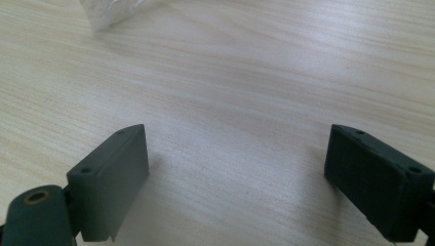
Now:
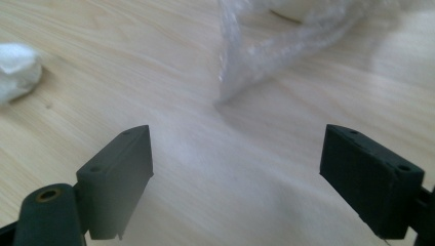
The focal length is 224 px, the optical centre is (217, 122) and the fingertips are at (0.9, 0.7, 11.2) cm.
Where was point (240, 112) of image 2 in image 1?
[125, 37]
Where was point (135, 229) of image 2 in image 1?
out of view
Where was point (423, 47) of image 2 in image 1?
out of view
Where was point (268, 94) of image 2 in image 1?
[155, 17]
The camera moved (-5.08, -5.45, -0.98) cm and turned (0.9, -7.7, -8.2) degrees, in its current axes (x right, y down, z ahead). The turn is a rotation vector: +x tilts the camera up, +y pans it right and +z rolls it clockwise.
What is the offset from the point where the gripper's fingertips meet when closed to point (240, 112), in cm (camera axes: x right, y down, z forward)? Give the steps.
Same point in image 1: (125, 37)
Lens distortion: small
With the camera's turn undone = (125, 37) rotated by (-0.9, 7.7, 8.2) degrees = (171, 35)
Shift in y = 35 − 112 = -77 px
Pixels from centre = 35 − 122 = -87 px
Depth = (focal length × move down − pixels from centre × move ahead) / shift = (224 × (-5.45) − (-87) × (-0.98)) / (-77) = (-1220.8 − 85.26) / (-77) = -1306.06 / (-77) = 17.0 cm
Right of the camera = (x − centre x) × depth / focal length = (240 − 217) × 17.0 / 224 = 1.7 cm
Down from the camera = (y − centre y) × depth / focal length = (112 − 122) × 17.0 / 224 = -0.8 cm
From the fingertips = (right, down, depth) − fingertips = (1.7, -0.8, 17.0) − (0.9, 0.7, 11.2) = (0.8, -1.5, 5.8) cm
Between the fingers? no
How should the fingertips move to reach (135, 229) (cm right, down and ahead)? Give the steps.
Same point in image 1: out of view, so can't triangulate
Depth ≈ 13.0 cm
Right of the camera = (x − centre x) × depth / focal length = (135 − 217) × 13.0 / 224 = -4.8 cm
Down from the camera = (y − centre y) × depth / focal length = (229 − 122) × 13.0 / 224 = 6.2 cm
From the fingertips = (right, down, depth) − fingertips = (-4.8, 6.2, 13.0) − (0.9, 0.7, 11.2) = (-5.7, 5.5, 1.8) cm
Between the fingers? no
